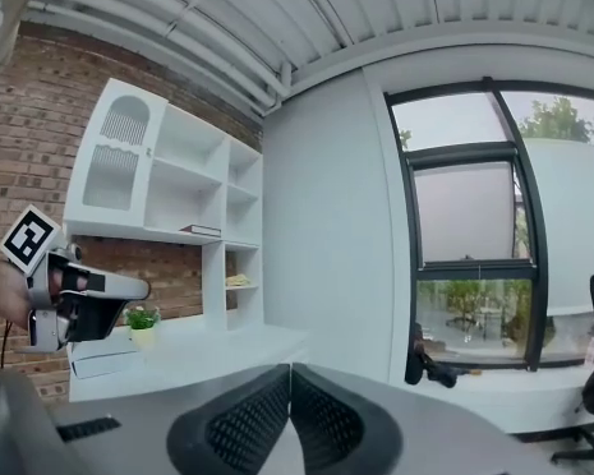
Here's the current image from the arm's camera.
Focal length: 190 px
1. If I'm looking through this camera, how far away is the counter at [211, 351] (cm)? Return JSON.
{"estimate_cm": 66.5}
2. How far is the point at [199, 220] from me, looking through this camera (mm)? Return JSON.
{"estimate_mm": 1103}
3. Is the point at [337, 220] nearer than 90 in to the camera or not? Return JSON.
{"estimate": true}
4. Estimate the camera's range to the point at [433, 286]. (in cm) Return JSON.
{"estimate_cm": 127.2}
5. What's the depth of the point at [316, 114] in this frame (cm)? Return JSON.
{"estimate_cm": 154.5}
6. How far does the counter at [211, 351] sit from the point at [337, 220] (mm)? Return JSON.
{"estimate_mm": 1060}
